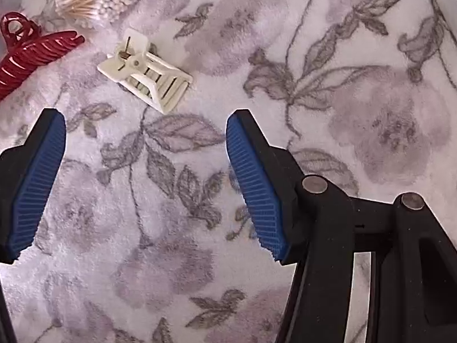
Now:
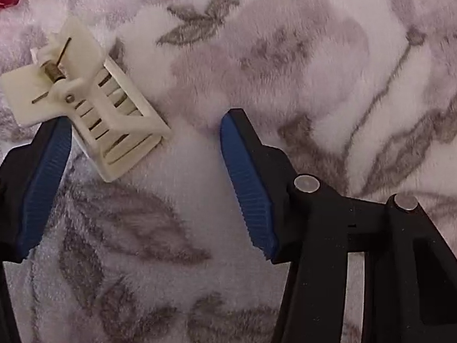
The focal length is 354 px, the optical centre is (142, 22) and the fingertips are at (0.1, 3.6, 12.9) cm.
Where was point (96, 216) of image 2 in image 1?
[162, 137]
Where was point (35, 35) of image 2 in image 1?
[100, 57]
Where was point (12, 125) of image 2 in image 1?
[99, 110]
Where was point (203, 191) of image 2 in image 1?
[217, 103]
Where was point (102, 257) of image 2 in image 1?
[172, 158]
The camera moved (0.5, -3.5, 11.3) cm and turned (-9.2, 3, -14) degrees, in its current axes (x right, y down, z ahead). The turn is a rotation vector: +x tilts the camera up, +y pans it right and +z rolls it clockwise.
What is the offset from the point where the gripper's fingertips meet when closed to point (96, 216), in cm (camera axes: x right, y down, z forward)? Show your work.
Same point in image 1: (162, 137)
Lens distortion: too large to triangulate
Depth by eye ~ 11.9 cm
Right of the camera ~ -1.8 cm
Down from the camera ~ 7.4 cm
From the fingertips = (right, down, depth) - fingertips = (-1.8, 7.4, 11.9) - (0.1, 3.6, 12.9) = (-1.9, 3.8, -1.0) cm
If I closed now, would that point be between the fingertips? no
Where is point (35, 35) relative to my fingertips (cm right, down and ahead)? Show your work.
Same point in image 1: (100, 57)
Lens distortion: small
Without the rotation = (100, 57) rotated by (9.2, -3, 14) degrees = (81, -13)
Shift in y = -13 - 35 = -48 px
Pixels from centre = -13 - 22 = -35 px
Depth = (focal length * move down - pixels from centre * move ahead) / shift = (354 * (-3.5) - (-35) * 11.3) / (-48) = (-1239 - (-395.5)) / (-48) = -843.5 / (-48) = 17.6 cm
Right of the camera ~ -5.5 cm
Down from the camera ~ 0.7 cm
From the fingertips = (right, down, depth) - fingertips = (-5.5, 0.7, 17.6) - (0.1, 3.6, 12.9) = (-5.6, -2.9, 4.7) cm
If I closed now, would that point be between the fingertips? no
